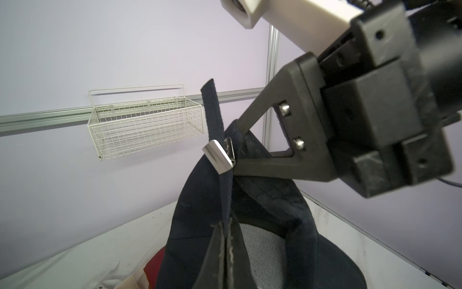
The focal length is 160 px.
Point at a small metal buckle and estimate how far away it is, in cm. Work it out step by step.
Location: (222, 159)
Opposite edges: (214, 139), (230, 169)
Span in pixels = √((230 − 214)² + (169 − 139)²) = 34 px
Real span ≈ 2.2 cm
Distance from the camera = focal length × real span ÷ span in pixels = 160 × 2.2 ÷ 34 = 10.4 cm
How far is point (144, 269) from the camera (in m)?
0.38
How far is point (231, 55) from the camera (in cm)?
65.2
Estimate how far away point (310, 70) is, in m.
0.08
